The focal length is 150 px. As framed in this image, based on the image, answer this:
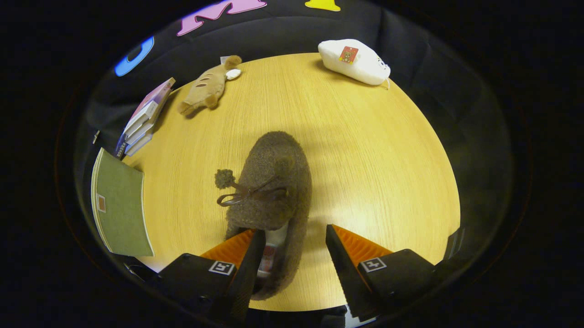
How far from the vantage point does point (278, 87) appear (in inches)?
11.90

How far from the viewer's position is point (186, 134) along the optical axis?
11.14 inches

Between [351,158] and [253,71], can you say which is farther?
[253,71]

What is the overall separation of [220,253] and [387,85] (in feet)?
1.65

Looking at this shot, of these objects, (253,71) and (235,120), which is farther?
(253,71)

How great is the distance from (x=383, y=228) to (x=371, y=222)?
24 mm

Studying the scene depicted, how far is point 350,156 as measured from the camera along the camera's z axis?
223mm

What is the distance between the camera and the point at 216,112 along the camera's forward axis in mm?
293

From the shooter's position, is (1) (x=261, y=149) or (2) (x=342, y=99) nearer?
(1) (x=261, y=149)

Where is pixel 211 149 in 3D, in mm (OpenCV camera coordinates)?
(-162, -45, 253)

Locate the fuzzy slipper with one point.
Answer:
[273, 191]

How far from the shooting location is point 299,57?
37.5 cm

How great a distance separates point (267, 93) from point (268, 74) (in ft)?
0.37

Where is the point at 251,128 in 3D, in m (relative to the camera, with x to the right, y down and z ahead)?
(-0.084, -0.089, 0.261)

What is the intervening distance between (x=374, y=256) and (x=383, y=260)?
0.043 ft

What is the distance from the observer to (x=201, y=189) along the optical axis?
22.7cm

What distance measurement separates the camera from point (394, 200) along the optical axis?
19.0 centimetres

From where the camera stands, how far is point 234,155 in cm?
24.3
